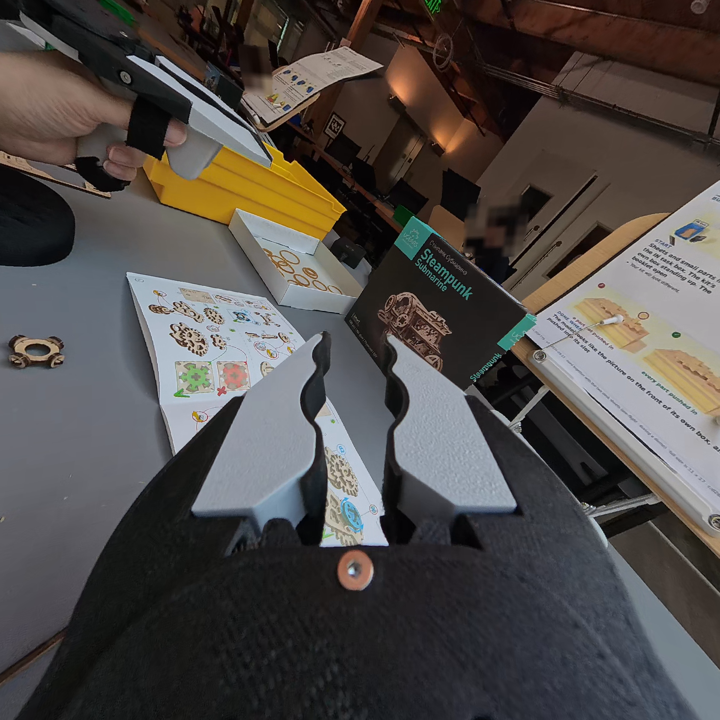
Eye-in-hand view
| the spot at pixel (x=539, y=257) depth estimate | 165.7 in |
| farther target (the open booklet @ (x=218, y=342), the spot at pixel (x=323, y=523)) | the open booklet @ (x=218, y=342) |
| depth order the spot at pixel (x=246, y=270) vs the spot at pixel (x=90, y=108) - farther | the spot at pixel (x=246, y=270) |
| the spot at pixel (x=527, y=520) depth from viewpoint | 2.4 in |
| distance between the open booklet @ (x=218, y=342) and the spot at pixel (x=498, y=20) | 243.5 in |
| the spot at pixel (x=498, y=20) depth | 158.1 in |
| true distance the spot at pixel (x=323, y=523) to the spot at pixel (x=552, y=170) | 214.7 in |
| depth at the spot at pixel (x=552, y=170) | 162.3 in |
